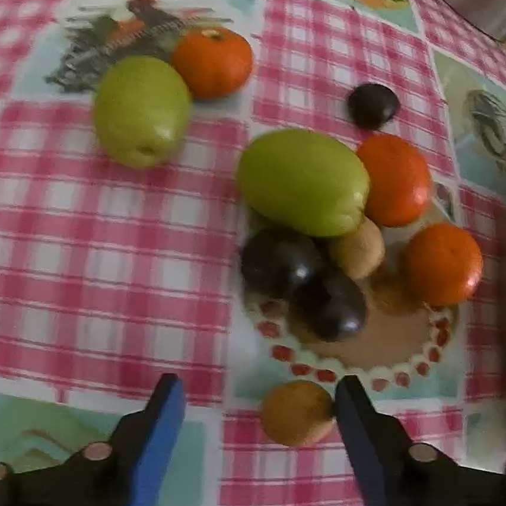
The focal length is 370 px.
[request] Width of the green fruit @ [304, 180] please.
[reply] That'd be about 0.048 metres.
[request] What's the 3D distance the small orange @ [399, 193] to the green fruit @ [304, 180]?
[reply] Straight line: 0.042 metres.
